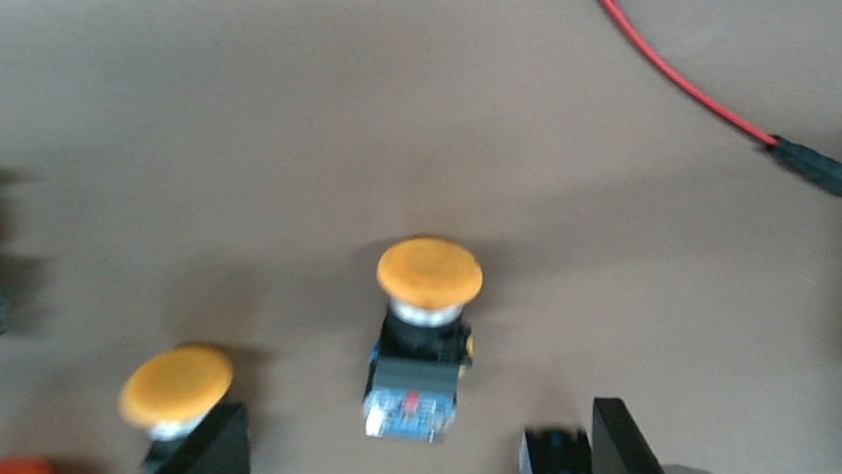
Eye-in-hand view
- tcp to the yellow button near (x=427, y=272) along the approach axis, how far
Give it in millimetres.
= 52
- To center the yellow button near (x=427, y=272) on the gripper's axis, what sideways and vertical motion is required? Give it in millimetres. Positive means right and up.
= [-2, 29]
